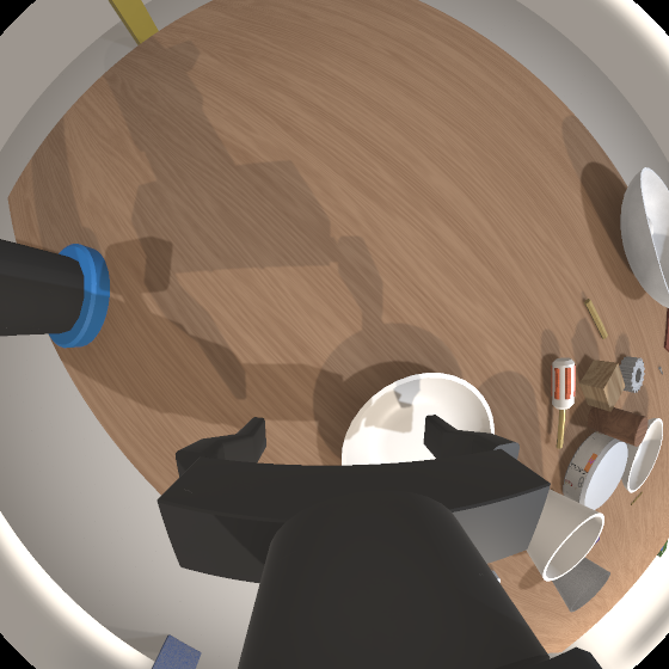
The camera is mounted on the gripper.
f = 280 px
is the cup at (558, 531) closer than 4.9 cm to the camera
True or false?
False.
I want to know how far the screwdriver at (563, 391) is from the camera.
Approx. 16.7 cm.
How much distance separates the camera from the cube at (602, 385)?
Approx. 15.8 cm.
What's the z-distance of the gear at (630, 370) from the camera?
Approx. 17.1 cm.
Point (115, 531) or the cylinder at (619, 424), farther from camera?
Point (115, 531).
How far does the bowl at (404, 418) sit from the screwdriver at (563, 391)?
Approx. 13.7 cm.
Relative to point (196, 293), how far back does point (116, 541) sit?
Approx. 87.5 cm.
